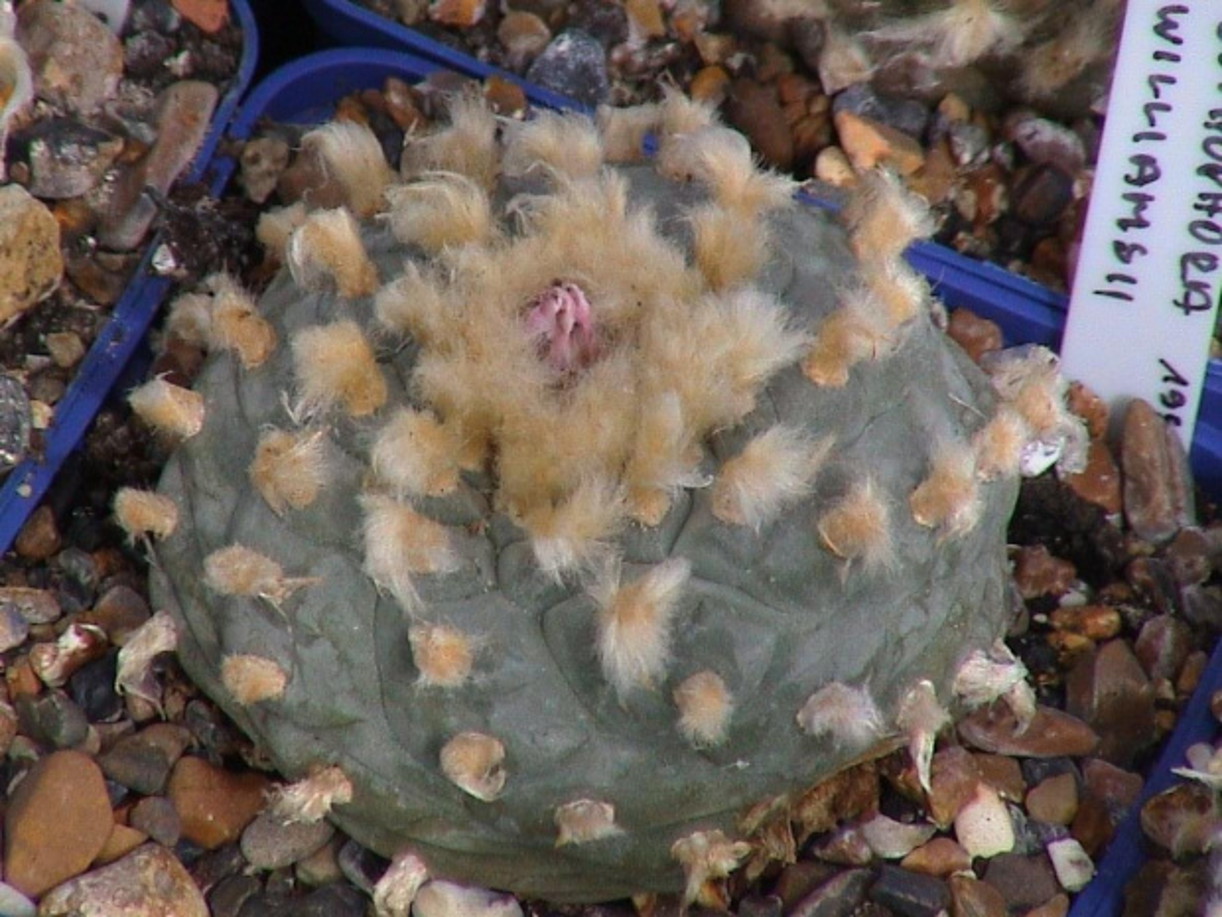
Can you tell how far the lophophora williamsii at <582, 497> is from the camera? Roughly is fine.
164 millimetres
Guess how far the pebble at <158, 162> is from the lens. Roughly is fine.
220 millimetres
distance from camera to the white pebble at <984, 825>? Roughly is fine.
203 millimetres
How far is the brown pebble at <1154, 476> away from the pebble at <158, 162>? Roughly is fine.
110 millimetres
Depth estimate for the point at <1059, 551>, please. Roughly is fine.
222 millimetres
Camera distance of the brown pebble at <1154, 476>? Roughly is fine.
221 millimetres
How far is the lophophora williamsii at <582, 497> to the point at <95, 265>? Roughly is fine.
77 millimetres
